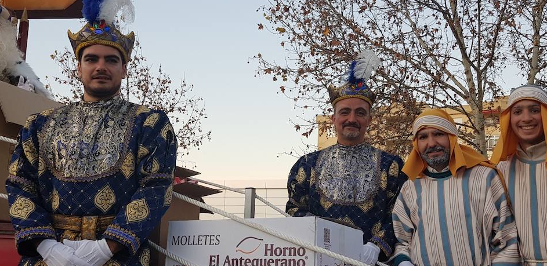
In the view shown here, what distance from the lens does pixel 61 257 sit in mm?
2597

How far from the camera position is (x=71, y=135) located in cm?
297

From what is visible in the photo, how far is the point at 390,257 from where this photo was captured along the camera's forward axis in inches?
151

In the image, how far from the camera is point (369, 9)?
10.6 m

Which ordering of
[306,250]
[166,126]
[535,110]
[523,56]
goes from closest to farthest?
[306,250], [166,126], [535,110], [523,56]

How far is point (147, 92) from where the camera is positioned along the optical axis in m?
17.1

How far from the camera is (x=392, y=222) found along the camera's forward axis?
383 centimetres

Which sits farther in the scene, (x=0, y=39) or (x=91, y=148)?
(x=0, y=39)

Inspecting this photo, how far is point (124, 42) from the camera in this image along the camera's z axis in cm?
315

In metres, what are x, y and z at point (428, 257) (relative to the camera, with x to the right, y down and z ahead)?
(0.94, 0.75, 3.53)

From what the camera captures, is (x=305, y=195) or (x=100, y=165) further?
(x=305, y=195)

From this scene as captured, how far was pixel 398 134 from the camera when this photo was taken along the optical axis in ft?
34.4

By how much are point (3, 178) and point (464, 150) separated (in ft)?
9.83

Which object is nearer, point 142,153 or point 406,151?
point 142,153

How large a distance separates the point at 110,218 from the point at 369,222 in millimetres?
1946

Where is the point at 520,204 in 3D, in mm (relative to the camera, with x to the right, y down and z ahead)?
(1483, 434, 3559)

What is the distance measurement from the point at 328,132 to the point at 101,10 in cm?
916

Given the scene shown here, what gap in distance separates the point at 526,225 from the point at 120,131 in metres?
2.40

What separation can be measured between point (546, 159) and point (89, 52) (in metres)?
2.69

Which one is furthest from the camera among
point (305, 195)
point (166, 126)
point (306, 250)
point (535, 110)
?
point (305, 195)

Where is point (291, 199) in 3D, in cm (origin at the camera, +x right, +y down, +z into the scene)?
(14, 51, 448)

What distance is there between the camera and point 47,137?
2997mm

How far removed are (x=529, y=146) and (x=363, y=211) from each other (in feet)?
3.75
